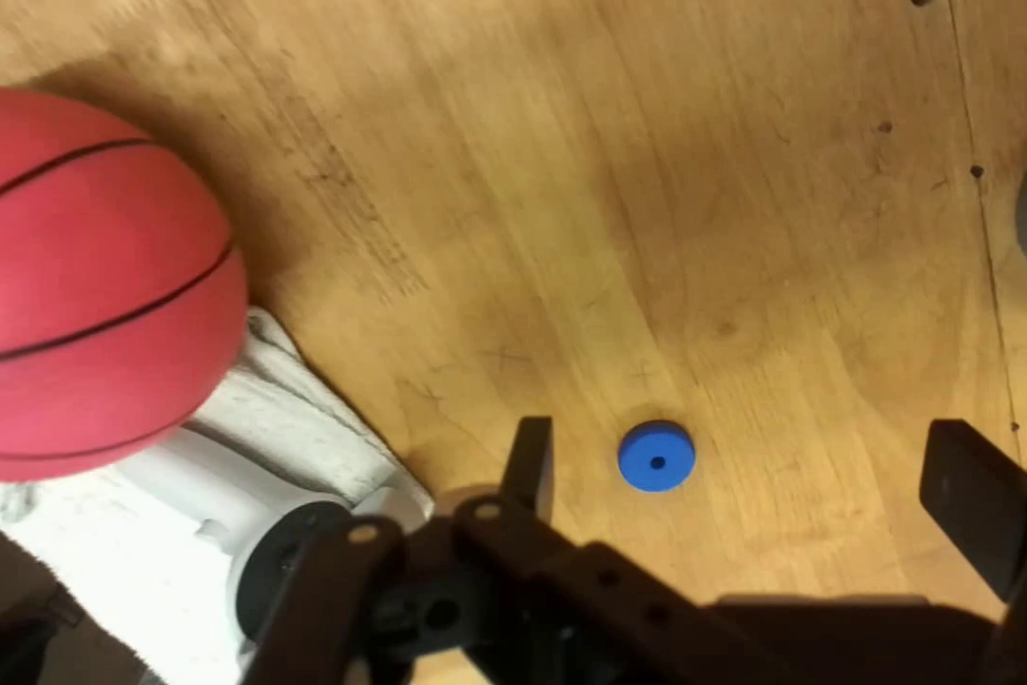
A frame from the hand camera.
For a two-finger grasp, how wide is the blue disc at <655, 445>? Report lengths in m. Digits only. Answer: 0.037
Tell me the distance from the viewpoint to the blue disc at <655, 445>. Report lengths in m. Digits only. Answer: 0.333
Give me the depth of the white cloth at <144, 574>. Report lengths in m. Digits only. Answer: 0.342
How far apart, point to point, are the basketball at <123, 282> and the white cloth at <144, 574>? Report lengths in m. Digits only. Answer: 0.210
What's the depth of the basketball at <123, 282> in this frame? Report lengths in m. Digits only. Answer: 0.203
